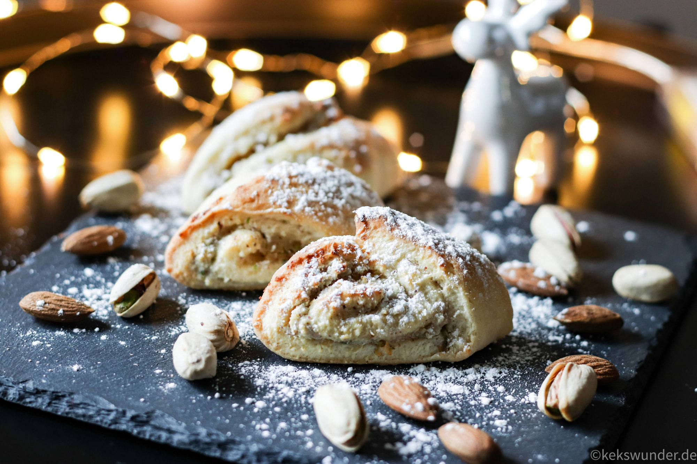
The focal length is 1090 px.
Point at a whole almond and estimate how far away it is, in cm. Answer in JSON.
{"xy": [54, 307], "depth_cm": 32.3}
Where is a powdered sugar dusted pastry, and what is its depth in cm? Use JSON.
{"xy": [383, 297], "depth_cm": 30.6}
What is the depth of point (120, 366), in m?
0.31
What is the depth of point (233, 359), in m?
0.31
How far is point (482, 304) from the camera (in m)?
0.31
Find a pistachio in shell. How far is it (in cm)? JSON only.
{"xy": [567, 391], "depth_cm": 29.2}
